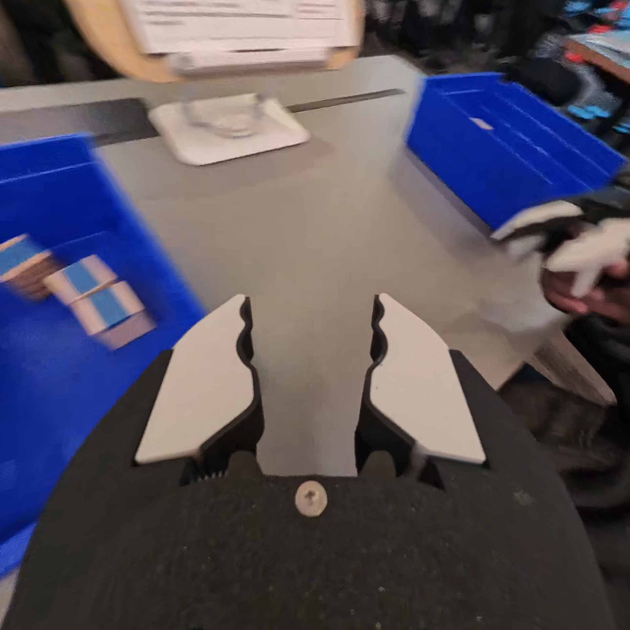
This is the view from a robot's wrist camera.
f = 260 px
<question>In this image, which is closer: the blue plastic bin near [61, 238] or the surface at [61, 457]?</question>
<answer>The surface at [61, 457]</answer>
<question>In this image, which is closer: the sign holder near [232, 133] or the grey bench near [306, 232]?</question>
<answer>The grey bench</answer>
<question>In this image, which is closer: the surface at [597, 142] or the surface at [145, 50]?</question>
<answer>The surface at [145, 50]</answer>
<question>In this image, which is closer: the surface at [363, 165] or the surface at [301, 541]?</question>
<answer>The surface at [301, 541]</answer>
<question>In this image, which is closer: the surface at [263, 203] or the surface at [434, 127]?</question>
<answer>The surface at [263, 203]</answer>
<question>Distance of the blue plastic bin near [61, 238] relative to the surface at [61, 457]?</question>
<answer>9.1 in</answer>
